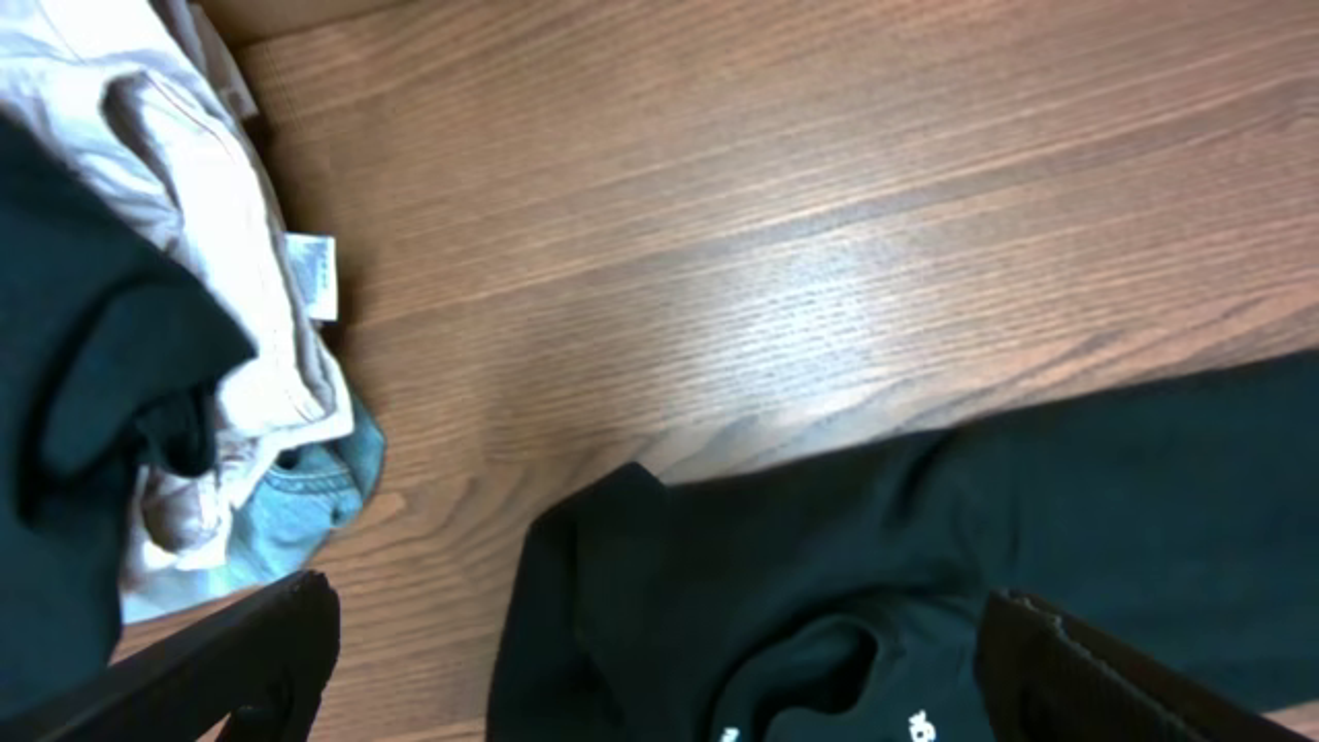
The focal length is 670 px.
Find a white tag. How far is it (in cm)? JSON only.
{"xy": [310, 246], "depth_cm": 29.4}
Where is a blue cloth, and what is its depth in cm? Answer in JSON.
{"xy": [310, 497], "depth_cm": 29.6}
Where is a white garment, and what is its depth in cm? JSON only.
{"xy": [108, 93], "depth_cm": 25.5}
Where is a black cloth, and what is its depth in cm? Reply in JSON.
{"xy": [745, 609], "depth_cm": 33.4}
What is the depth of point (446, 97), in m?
0.353
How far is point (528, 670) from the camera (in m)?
0.338
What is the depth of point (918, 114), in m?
0.340
